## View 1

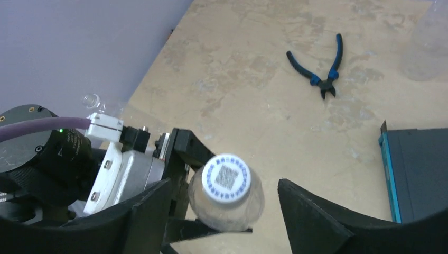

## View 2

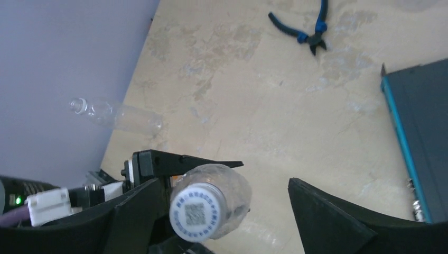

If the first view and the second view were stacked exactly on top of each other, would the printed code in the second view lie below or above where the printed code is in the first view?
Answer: Below.
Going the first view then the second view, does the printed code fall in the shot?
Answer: Yes.
